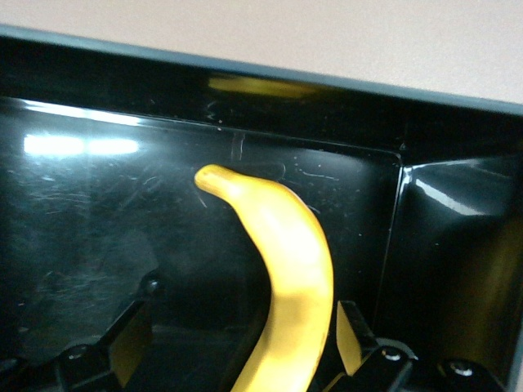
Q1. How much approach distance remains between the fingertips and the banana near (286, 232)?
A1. 12 millimeters

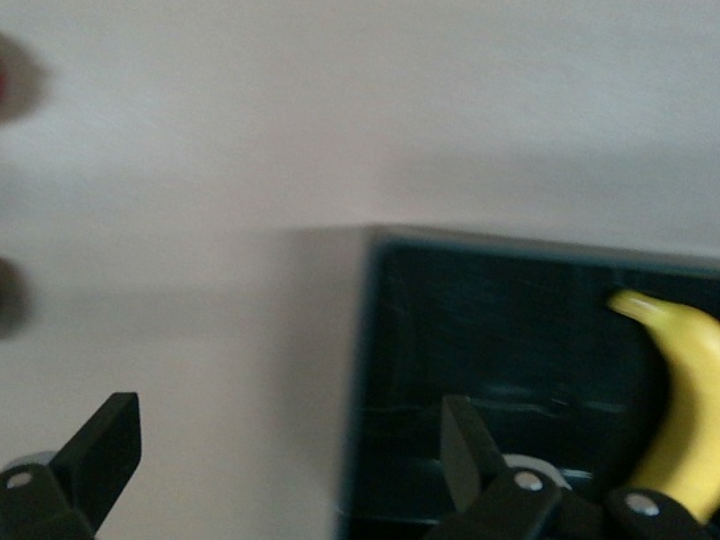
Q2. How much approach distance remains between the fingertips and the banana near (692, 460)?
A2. 160 millimeters

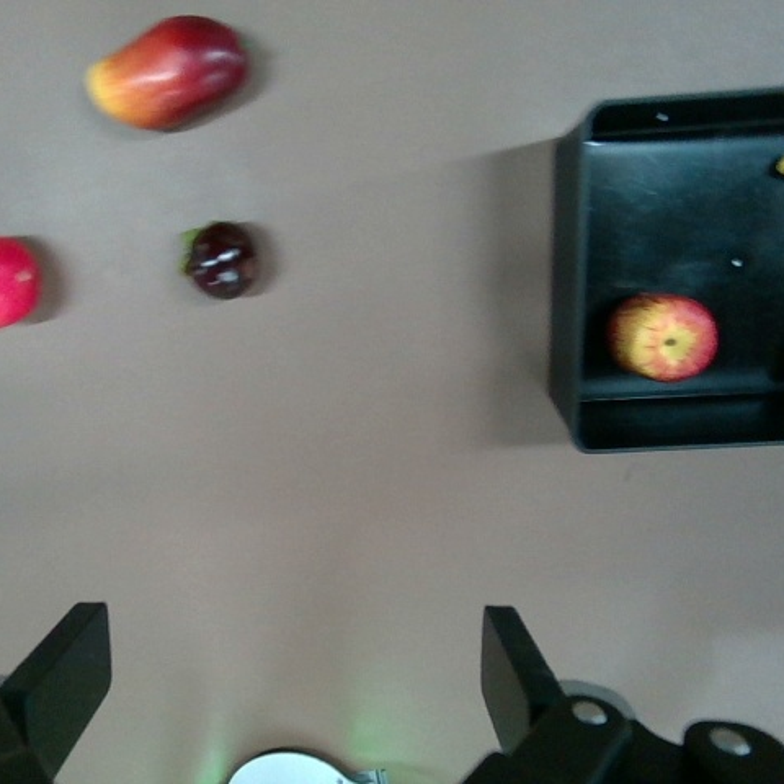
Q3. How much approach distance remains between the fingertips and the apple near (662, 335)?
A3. 318 millimeters

